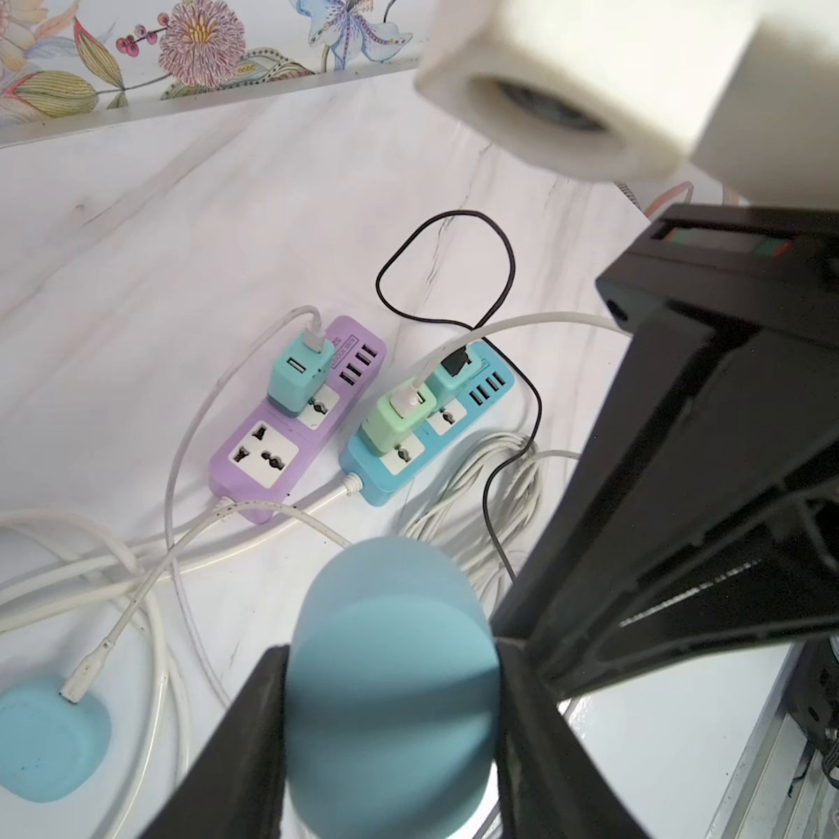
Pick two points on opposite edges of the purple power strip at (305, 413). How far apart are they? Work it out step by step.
True size ~ 15.7 cm
Edge pixels: (231, 498), (374, 334)
Size in the image = sqrt((374 - 231)**2 + (498 - 334)**2) = 218 px
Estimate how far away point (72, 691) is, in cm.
23.6
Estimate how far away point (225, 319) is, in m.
0.377
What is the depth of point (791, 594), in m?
0.094
